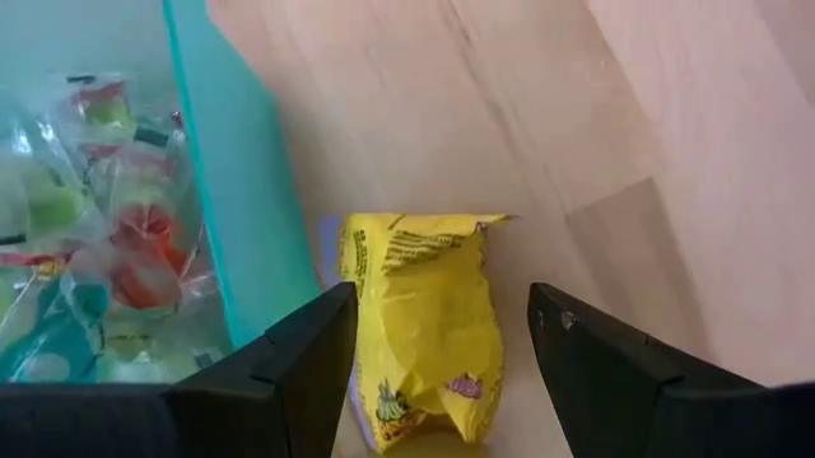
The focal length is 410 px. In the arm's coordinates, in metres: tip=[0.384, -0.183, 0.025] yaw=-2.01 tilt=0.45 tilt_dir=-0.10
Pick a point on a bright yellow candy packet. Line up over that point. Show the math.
Bright yellow candy packet: at (420, 323)
Where the gripper would land: (450, 301)
Gap right in the image ≈ -0.008 m
Gap up in the image ≈ -0.006 m
Image right, in the arm's axes = (cos(yaw), sin(yaw)) = (cos(-2.01), sin(-2.01)) = (-0.425, -0.905)
Image up, in the arm's axes = (-sin(yaw), cos(yaw)) = (0.905, -0.425)
Move = gap right × image right + gap up × image up = -0.008 × (-0.425, -0.905) + (-0.006) × (0.905, -0.425) = (-0.002, 0.010) m
Goal = tip + move = (0.384, -0.183) + (-0.002, 0.010) = (0.382, -0.173) m
Distance to move = √((-0.002)² + 0.010²) = 0.010 m
Already lined up (within 0.02 m)? 0.010 < 0.02, so yes
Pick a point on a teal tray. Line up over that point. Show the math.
Teal tray: at (242, 229)
Where the gripper would land: (450, 301)
Gap right in the image ≈ -0.051 m
Gap up in the image ≈ 0.019 m
Image right, in the arm's axes = (cos(yaw), sin(yaw)) = (cos(-2.01), sin(-2.01)) = (-0.425, -0.905)
Image up, in the arm's axes = (-sin(yaw), cos(yaw)) = (0.905, -0.425)
Move = gap right × image right + gap up × image up = -0.051 × (-0.425, -0.905) + 0.019 × (0.905, -0.425) = (0.039, 0.038) m
Goal = tip + move = (0.384, -0.183) + (0.039, 0.038) = (0.423, -0.145) m
Distance to move = √(0.039² + 0.038²) = 0.054 m
Already lined up (within 0.02 m)? 0.054 ≥ 0.02, so no
